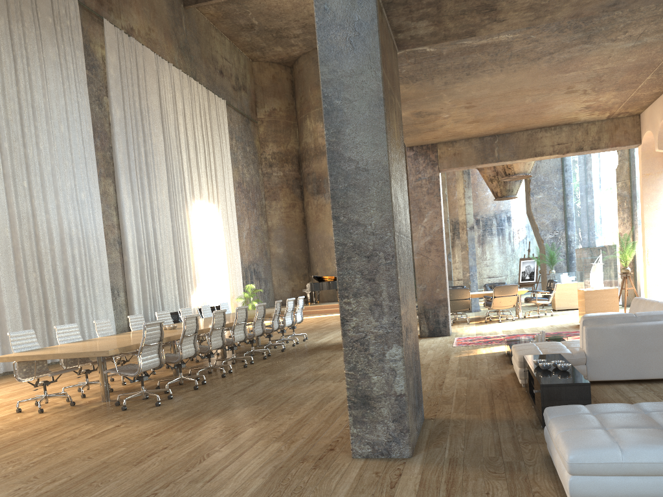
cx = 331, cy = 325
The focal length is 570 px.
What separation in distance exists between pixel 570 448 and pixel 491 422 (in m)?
1.90

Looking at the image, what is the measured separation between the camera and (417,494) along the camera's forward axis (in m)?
3.43

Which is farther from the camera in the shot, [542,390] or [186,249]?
[186,249]

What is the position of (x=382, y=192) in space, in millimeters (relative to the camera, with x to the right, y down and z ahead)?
(356, -931, 3986)

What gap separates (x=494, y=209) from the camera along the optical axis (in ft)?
78.4

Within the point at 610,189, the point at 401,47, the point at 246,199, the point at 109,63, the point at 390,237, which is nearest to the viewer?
the point at 390,237

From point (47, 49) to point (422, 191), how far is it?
9055 mm

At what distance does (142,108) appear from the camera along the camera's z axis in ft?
53.9

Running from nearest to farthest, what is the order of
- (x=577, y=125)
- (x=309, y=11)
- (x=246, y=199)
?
(x=577, y=125) → (x=309, y=11) → (x=246, y=199)

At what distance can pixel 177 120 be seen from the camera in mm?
18469

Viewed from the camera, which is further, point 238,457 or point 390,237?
point 238,457

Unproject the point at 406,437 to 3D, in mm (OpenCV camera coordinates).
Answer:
(546, 813, 4115)

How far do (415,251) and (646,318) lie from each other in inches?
238

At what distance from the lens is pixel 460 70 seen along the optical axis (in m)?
7.25

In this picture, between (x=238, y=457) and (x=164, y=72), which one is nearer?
(x=238, y=457)

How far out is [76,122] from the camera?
13.6 meters

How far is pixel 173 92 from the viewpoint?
59.8ft

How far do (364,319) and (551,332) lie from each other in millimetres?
7644

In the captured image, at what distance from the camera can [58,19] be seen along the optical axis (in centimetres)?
1328

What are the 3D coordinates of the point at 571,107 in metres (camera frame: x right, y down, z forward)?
(3.98, -3.63, 9.45)

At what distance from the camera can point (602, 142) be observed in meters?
10.5

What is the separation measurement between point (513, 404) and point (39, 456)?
14.3ft

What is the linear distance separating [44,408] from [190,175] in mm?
13351
